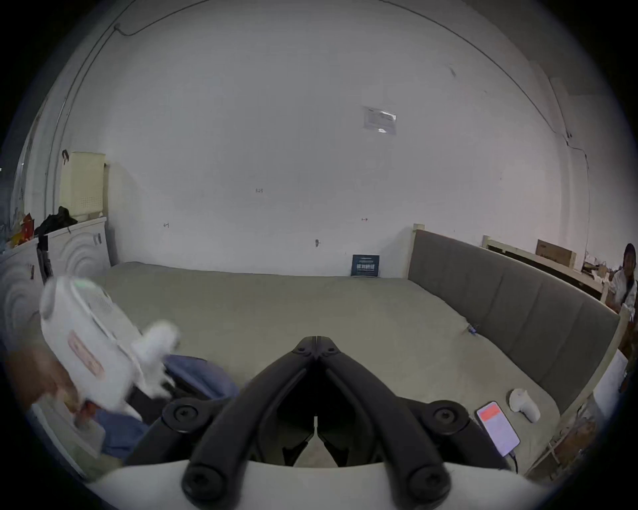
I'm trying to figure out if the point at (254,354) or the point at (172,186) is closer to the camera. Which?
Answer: point at (254,354)
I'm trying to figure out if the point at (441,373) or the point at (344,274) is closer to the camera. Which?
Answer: point at (441,373)
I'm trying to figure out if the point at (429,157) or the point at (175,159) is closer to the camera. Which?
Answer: point at (175,159)
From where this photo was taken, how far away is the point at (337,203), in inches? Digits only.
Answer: 40.5
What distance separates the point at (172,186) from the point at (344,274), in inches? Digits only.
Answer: 47.7
